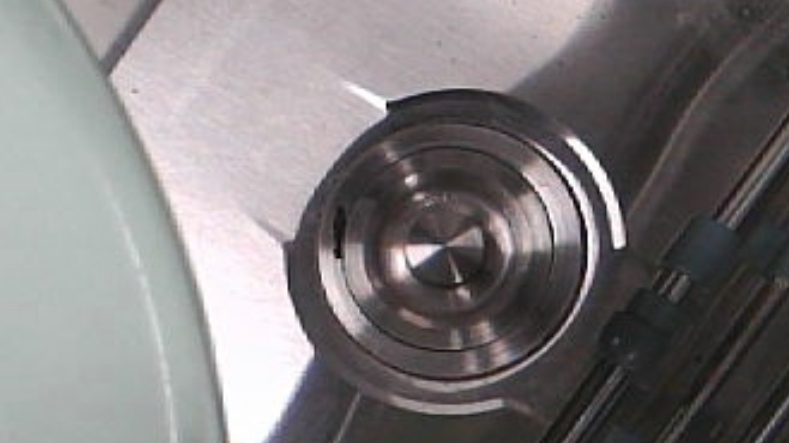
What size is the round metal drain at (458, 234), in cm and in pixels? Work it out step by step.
Physical span ≈ 13.7 cm
Opposite edges: (350, 380), (547, 117)
Apparent span = √((547 - 350)² + (380 - 117)²) = 329 px
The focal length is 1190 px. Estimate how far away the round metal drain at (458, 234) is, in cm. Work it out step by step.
Depth = focal length · physical span / apparent span = 1190 · 13.7 / 329 = 49.6 cm
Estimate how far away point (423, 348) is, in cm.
49.3
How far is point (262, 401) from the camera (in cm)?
50.8
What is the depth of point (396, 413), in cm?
49.0
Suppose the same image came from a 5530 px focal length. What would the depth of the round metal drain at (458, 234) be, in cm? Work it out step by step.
Depth = focal length · physical span / apparent span = 5530 · 13.7 / 329 = 230.3 cm
